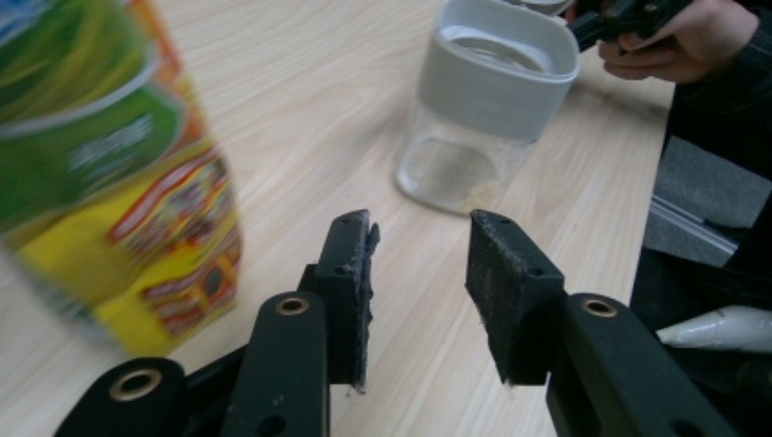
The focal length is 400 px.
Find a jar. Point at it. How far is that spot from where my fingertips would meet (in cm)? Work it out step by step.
Where the fingertips would meet: at (419, 244), depth ≈ 11.4 cm
Jar: at (488, 101), depth ≈ 18.5 cm
Ahead = object depth - fingertip depth = 18.5 - 11.4 = 7.1 cm
Right of the fingertips ≈ 3.9 cm
Down from the fingertips ≈ -6.3 cm
Straight-line distance = √(ahead² + right² + down²) = √(7.1² + 3.9² + (-6.3)²) = 10.3 cm
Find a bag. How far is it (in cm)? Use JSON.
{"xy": [110, 172], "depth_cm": 10.4}
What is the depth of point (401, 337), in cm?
19.8
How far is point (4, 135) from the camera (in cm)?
8.2
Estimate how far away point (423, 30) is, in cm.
41.1
